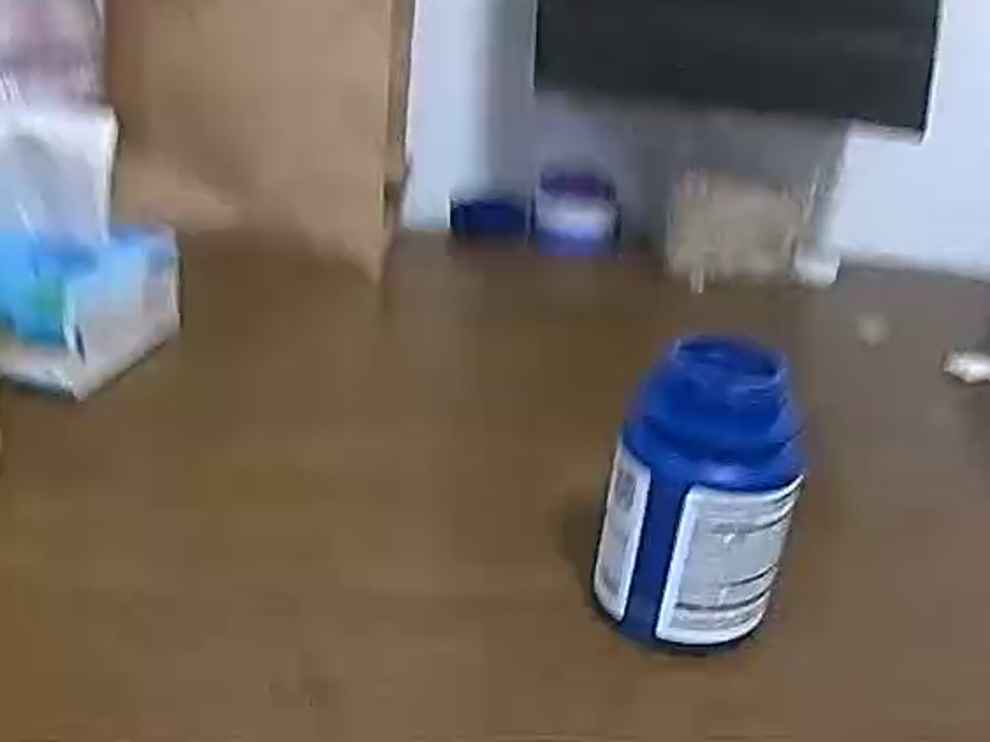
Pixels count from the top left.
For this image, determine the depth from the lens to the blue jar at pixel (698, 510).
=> 33.0 cm.
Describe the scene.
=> An open blue plastic bottle with white printed labels stands on a brown surface, towards the right. A tissue box with a tissue sticking out is on the left, near a tan cardboard-like panel. In the blurry background are a dark blue object, a purple and white container, a beige object and a dark panel against a pale wall.
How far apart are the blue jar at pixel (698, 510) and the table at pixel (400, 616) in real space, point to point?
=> 10.8 cm.
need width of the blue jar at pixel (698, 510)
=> 6.2 cm.
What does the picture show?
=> A slightly blurry view of a brown surface with an open blue bottle, a tissue box and several items near a pale wall at the back.
